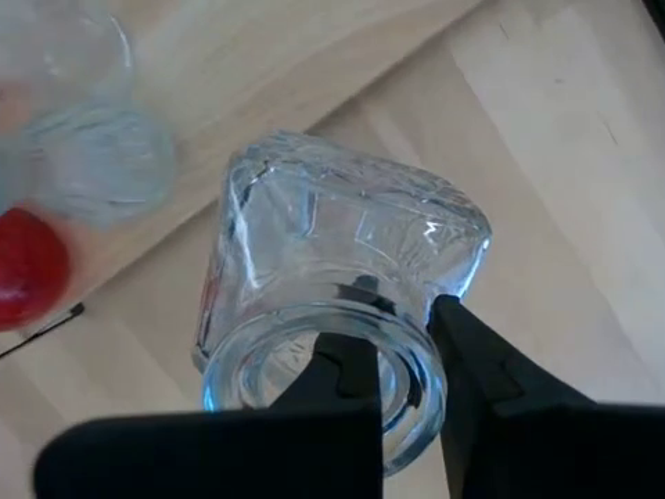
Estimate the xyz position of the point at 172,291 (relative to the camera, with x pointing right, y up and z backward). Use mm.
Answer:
(-111, -29, -319)

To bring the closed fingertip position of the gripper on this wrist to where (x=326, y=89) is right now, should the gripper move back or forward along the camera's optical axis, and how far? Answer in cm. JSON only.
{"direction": "forward", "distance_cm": 12.3}

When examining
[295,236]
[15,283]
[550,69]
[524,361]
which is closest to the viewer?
[524,361]

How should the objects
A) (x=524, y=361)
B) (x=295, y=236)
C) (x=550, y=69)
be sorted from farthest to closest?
(x=550, y=69), (x=295, y=236), (x=524, y=361)

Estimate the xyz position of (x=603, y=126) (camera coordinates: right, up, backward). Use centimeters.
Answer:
(15.8, 7.1, -25.3)

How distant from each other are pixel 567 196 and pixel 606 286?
2.48 inches

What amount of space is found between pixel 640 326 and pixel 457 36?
0.694 ft

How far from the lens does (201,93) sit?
242 millimetres

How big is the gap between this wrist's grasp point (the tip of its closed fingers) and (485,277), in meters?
0.193

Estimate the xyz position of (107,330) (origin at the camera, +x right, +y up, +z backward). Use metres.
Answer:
(-0.163, -0.059, -0.334)

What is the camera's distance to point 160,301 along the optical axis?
32.2cm

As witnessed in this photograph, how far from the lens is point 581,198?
0.865ft

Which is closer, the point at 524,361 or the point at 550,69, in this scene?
the point at 524,361

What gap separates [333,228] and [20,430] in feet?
1.276

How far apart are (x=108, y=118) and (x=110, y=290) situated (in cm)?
13.0

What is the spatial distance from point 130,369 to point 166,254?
9.6 cm

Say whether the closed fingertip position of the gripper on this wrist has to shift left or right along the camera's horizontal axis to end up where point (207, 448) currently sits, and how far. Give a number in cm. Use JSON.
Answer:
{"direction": "left", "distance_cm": 2.5}

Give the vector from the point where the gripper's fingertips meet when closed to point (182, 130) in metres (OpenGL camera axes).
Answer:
(-0.097, 0.083, -0.140)

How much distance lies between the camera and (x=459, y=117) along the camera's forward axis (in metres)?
0.265

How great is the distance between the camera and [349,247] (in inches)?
4.17

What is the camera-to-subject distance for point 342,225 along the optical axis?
0.107 m

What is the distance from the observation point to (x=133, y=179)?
0.237m

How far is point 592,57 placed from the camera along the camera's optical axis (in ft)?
0.807

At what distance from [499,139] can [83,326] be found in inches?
12.40

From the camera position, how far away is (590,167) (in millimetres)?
259

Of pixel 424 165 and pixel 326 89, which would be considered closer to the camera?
pixel 326 89

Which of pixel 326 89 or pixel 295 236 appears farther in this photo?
pixel 326 89
